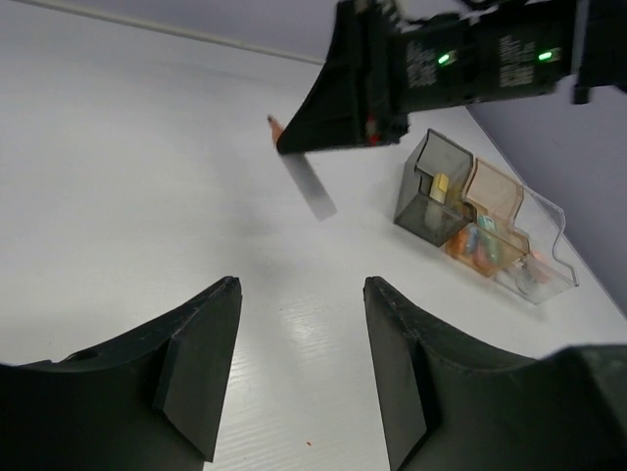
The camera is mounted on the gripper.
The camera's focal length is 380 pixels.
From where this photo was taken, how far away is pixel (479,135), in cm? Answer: Pixel (479,135) sits about 77.2 cm away.
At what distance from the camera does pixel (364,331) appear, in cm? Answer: The camera is 38.2 cm from pixel (364,331).
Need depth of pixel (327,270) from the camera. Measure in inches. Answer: Looks like 16.0 in.
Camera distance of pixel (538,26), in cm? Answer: 21.8 cm, roughly.
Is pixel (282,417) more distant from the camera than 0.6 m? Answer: Nope
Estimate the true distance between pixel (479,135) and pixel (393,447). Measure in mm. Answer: Roughly 788 mm.
